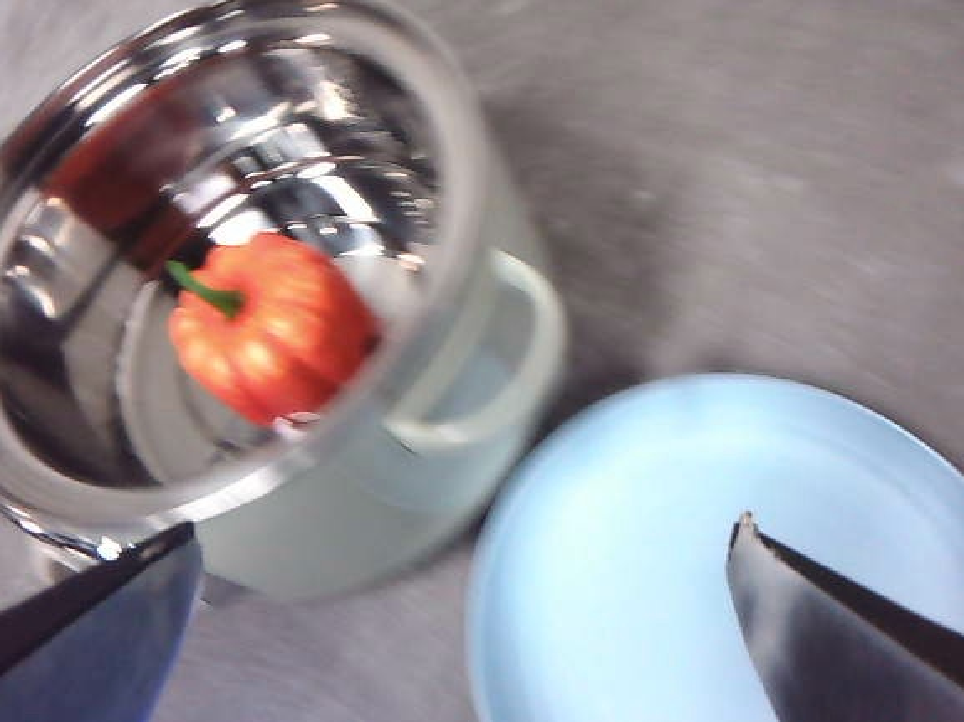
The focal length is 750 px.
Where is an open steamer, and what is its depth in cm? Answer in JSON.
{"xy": [357, 483], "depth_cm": 25.2}
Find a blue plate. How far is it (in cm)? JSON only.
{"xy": [673, 567], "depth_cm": 31.0}
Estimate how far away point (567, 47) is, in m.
0.44
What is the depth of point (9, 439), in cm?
28.0
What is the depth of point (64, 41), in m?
0.62
